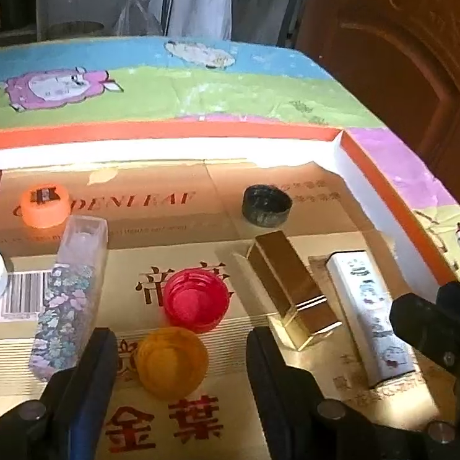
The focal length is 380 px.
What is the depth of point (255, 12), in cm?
138.1
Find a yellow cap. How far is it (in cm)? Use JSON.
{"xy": [172, 359], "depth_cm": 15.5}
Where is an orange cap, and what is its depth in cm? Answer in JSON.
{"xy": [44, 206], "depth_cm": 20.5}
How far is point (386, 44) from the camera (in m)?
0.66
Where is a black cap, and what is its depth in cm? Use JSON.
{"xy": [268, 206], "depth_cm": 22.4}
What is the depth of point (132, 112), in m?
0.32
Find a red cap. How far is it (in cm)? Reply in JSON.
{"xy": [197, 299], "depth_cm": 17.8}
